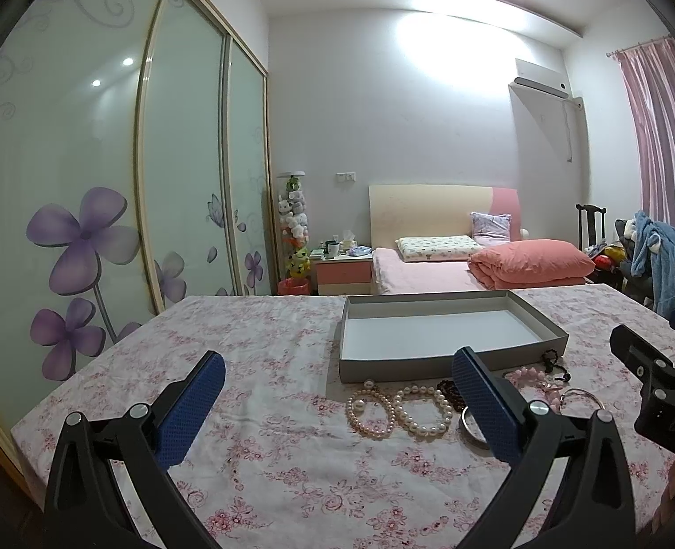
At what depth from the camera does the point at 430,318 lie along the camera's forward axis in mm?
458

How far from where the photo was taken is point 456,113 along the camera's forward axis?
2095 mm

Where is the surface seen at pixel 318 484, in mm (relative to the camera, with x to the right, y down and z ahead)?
(-16, 172, 176)

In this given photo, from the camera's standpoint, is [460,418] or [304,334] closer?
[460,418]

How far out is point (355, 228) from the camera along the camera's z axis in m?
2.45

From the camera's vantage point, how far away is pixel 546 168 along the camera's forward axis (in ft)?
6.97

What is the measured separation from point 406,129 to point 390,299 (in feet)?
7.32

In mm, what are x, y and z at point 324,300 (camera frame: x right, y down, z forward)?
(-28, 55, 582)

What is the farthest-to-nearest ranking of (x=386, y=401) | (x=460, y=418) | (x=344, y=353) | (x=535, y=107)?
1. (x=535, y=107)
2. (x=344, y=353)
3. (x=386, y=401)
4. (x=460, y=418)

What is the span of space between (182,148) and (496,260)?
5.609ft

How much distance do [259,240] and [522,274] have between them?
6.133 feet

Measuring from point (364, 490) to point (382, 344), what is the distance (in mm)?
241

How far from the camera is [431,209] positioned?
2286mm

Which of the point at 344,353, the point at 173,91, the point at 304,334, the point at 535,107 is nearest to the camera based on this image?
the point at 344,353

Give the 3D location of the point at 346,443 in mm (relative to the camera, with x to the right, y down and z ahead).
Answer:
(8, 157, 220)

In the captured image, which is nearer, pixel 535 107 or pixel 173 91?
pixel 173 91

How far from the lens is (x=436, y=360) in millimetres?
292

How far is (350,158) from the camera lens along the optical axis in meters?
2.29

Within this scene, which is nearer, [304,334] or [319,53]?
[304,334]

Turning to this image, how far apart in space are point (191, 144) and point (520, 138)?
9.448 feet

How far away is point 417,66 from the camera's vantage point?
6.533 ft

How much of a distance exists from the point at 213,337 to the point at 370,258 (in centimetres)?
182.0

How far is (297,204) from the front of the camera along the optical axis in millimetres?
2226
